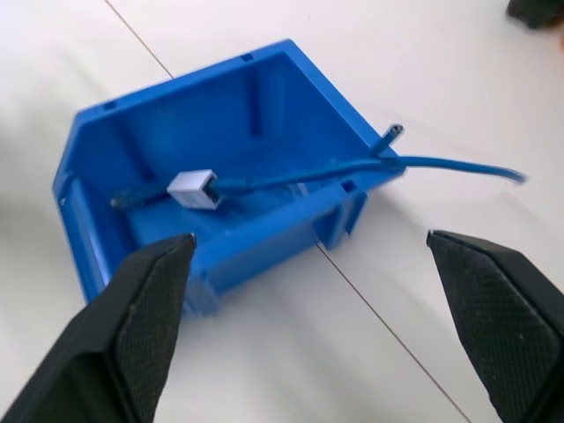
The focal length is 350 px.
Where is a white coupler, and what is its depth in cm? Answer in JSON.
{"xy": [193, 189], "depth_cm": 23.3}
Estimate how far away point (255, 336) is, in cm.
21.6
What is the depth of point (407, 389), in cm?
20.1
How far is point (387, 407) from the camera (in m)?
0.20
